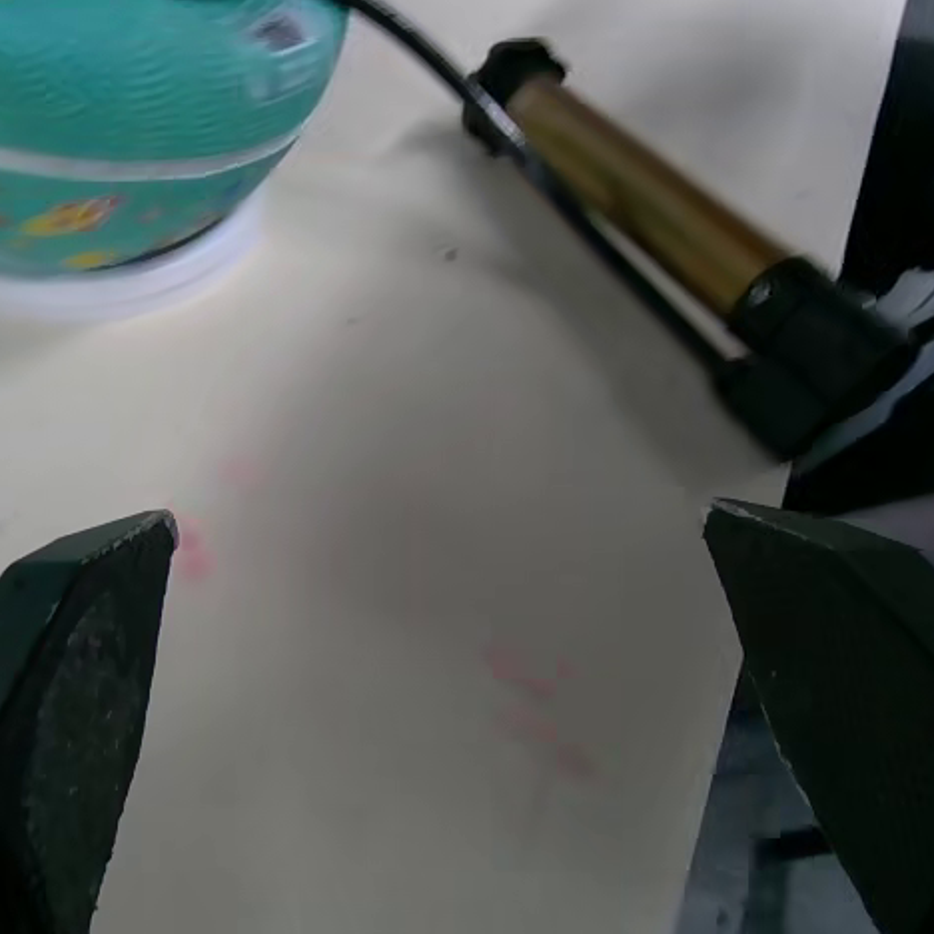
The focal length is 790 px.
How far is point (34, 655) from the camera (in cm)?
6.2
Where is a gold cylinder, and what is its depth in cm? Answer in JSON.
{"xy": [687, 230], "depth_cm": 23.4}
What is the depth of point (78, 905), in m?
0.067
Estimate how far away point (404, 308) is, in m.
0.242
